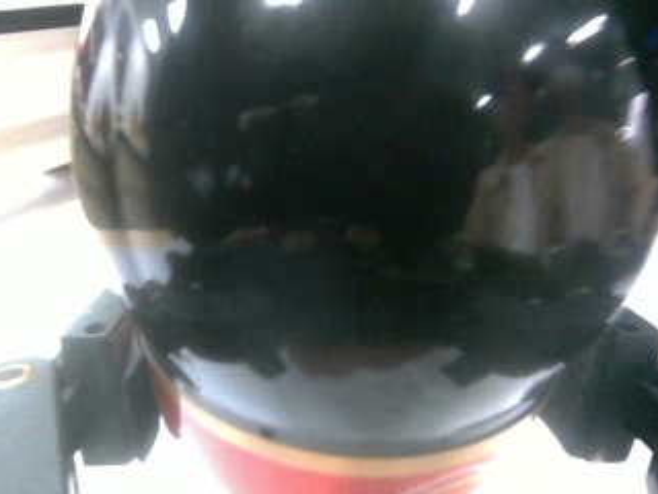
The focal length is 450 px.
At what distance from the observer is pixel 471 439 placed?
67mm

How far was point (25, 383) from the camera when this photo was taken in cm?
6.2

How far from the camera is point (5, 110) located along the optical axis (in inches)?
46.28

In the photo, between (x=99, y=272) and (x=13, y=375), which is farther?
(x=99, y=272)

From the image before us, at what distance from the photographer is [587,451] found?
0.082m

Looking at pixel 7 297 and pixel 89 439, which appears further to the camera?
pixel 7 297

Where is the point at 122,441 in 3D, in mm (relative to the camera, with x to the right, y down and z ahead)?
(-36, 34, 74)

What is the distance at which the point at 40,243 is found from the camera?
329 millimetres

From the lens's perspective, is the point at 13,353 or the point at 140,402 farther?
the point at 13,353

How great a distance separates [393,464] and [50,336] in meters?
0.225

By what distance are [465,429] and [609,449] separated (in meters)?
0.036

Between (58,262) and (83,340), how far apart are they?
0.824 feet

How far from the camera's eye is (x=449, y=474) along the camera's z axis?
0.069 meters

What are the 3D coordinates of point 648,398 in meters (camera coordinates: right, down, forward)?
(0.051, 0.024, 0.075)

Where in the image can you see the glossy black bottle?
(352, 206)

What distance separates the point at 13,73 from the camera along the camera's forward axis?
1152mm

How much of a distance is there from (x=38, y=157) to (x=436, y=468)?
1.589m

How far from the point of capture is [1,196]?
4.216 ft
